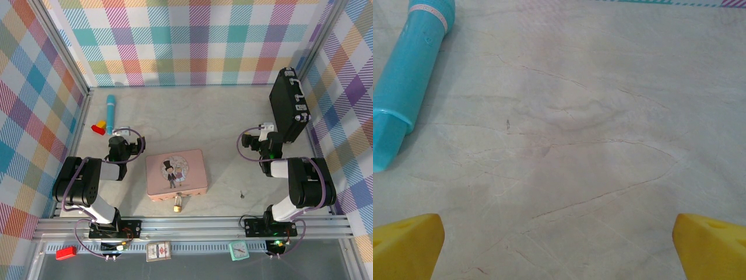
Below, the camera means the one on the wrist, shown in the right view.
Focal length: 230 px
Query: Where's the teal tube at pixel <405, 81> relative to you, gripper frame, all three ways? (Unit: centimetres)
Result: The move is 11.8 cm left, 3.6 cm up and 11.1 cm forward.
